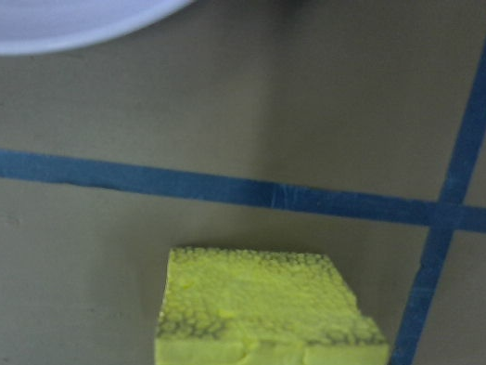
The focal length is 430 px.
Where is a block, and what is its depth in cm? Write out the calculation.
Location: (272, 359)
Edge pixels: (155, 346), (387, 346)
Apparent span = 387 - 155 = 232 px
Real span ≈ 5.7 cm
Distance = focal length · real span / apparent span = 430 · 5.7 / 232 = 10.6 cm
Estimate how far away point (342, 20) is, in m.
0.138
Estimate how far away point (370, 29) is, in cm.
13.9
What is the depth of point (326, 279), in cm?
14.1
